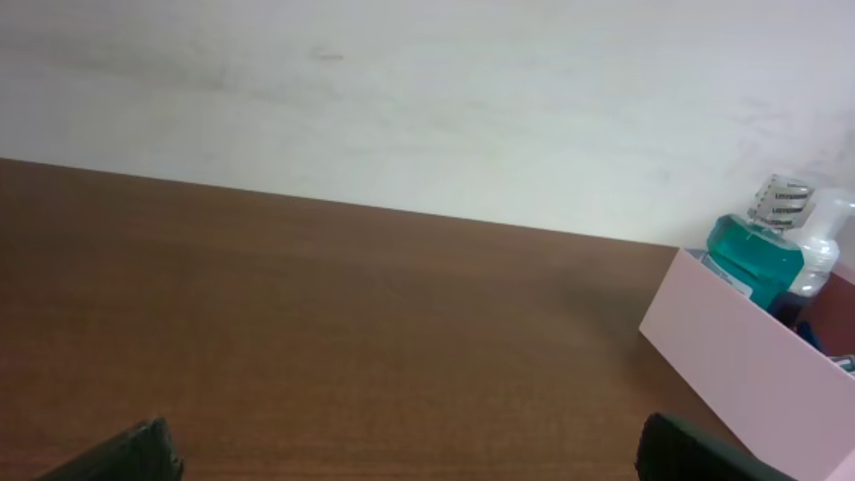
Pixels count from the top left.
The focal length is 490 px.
Q: How far would the fingers have to move in a straight line to touch the teal mouthwash bottle at pixel (756, 259)? I need it in centimetres. Tell me briefly.
A: approx 39.1 cm
